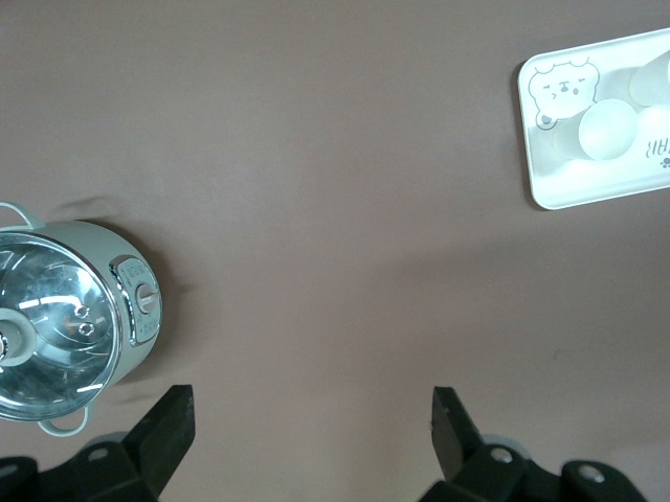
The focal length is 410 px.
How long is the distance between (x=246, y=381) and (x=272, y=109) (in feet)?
1.382

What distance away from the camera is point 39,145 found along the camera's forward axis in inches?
23.26

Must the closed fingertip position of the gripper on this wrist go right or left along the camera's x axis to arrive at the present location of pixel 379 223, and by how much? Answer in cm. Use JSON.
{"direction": "right", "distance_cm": 7.2}

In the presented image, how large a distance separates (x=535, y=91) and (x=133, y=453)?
65.1cm

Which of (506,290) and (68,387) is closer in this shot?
(68,387)

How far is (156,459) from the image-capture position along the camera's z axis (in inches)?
4.77

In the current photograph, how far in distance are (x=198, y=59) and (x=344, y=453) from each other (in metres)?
0.650

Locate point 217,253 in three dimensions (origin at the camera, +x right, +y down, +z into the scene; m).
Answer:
(-0.184, -0.003, 0.618)

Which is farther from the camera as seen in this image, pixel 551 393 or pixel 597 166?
pixel 551 393

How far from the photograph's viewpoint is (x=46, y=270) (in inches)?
21.29

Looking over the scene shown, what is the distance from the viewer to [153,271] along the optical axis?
621mm

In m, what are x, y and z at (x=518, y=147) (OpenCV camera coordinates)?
(0.267, -0.159, 0.597)

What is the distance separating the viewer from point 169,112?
586 millimetres

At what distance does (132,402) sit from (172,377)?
0.080m

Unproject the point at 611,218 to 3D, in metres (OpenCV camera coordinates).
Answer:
(0.417, -0.057, 0.613)

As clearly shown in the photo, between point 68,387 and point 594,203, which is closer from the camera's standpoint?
point 68,387

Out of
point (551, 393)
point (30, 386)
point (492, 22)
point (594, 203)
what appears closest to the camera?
point (30, 386)

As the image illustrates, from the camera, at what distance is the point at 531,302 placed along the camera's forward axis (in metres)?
0.632

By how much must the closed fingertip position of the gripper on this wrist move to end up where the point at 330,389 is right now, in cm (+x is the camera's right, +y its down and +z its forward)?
(-0.3, 15.3, 48.7)

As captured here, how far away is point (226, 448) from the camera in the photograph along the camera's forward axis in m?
0.666

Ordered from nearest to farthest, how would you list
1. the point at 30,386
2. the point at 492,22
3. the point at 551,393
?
the point at 30,386 < the point at 492,22 < the point at 551,393

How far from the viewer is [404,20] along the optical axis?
569 millimetres

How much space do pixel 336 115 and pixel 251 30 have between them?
0.167 meters

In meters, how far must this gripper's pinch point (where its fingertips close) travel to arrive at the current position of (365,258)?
0.462

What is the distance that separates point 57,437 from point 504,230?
790mm

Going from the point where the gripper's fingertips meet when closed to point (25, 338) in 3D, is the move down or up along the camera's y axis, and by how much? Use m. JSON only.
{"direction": "down", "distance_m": 0.034}

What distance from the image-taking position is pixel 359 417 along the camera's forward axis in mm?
658
